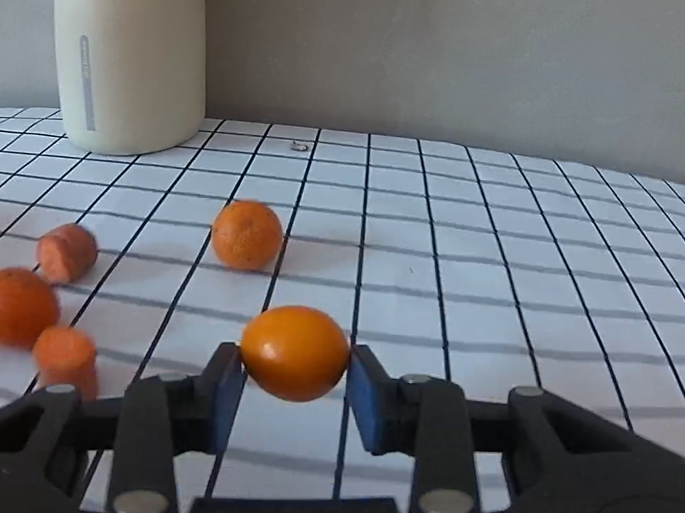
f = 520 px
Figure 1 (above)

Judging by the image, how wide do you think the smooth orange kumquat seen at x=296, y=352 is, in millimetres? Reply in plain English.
My estimate is 29 millimeters.
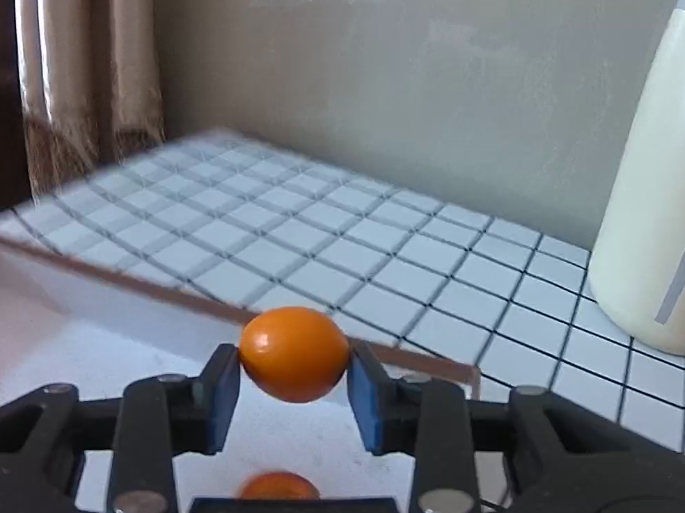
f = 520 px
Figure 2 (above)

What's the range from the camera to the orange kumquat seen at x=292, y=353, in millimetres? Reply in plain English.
Depth: 135 millimeters.
